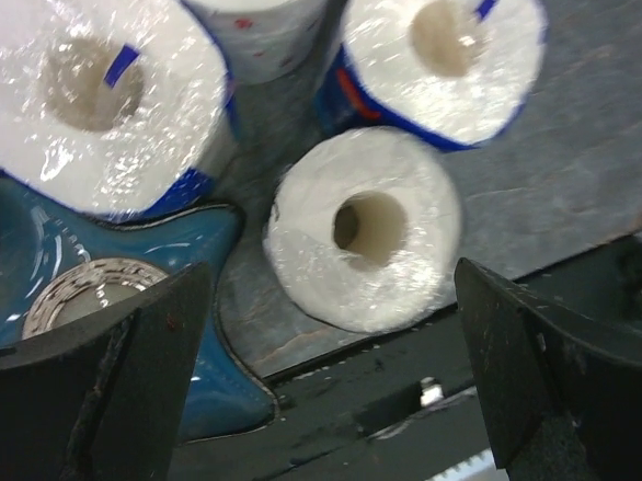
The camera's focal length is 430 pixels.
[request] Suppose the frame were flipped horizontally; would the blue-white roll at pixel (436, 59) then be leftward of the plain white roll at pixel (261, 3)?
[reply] yes
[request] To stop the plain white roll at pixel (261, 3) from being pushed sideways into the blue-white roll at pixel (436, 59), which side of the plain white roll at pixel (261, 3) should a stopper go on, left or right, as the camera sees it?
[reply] right
